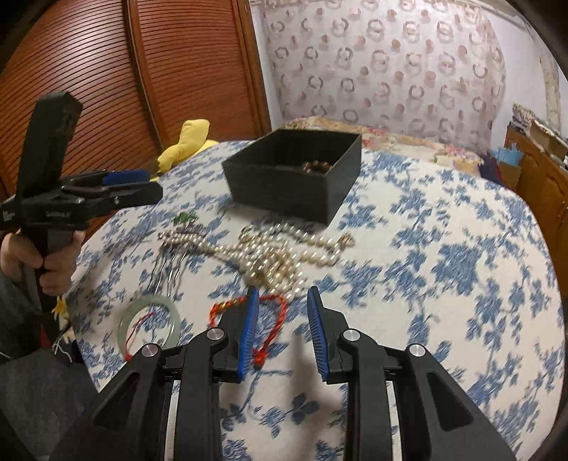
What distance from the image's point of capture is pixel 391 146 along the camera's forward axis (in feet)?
3.35

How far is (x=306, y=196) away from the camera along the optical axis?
0.20 metres

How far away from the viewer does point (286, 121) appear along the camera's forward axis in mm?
2197

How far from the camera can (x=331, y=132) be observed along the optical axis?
263 millimetres

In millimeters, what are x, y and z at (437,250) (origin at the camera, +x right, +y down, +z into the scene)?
(144, 10, 167)

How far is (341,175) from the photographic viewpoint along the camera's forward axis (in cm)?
20.8

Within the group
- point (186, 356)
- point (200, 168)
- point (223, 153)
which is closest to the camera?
point (186, 356)

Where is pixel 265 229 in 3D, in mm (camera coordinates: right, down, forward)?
(-18, -10, 225)

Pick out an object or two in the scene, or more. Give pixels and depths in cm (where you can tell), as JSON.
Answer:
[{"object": "blue-and-white floral cover", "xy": [444, 266], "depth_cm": 15.4}, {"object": "pale green bangle", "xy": [149, 326]}, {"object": "pearl necklace", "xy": [277, 255]}, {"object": "black open box", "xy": [295, 173], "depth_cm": 18.9}, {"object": "red cord bracelet", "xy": [273, 319]}, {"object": "wooden slatted doors", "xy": [124, 71]}]

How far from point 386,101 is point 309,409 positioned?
7.153 ft

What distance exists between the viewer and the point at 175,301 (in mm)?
174

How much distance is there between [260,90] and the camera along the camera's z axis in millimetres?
1324

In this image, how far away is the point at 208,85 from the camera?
2.902 ft

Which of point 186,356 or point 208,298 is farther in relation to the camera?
point 208,298

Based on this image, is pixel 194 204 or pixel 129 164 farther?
pixel 129 164

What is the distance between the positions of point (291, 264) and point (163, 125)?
948 millimetres

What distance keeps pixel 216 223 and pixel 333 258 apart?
143 millimetres

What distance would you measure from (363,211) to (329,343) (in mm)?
176
